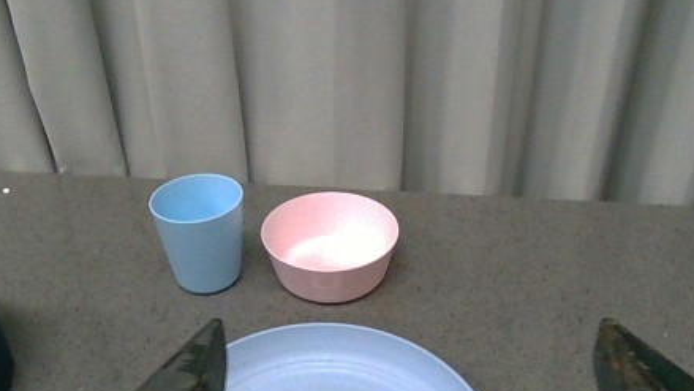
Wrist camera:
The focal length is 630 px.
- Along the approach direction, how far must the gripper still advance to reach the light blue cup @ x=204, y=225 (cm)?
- Looks like 34.7 centimetres.
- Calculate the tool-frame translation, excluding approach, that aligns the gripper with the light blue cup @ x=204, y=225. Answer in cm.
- Move 12.3 centimetres to the left and 20.5 centimetres down.
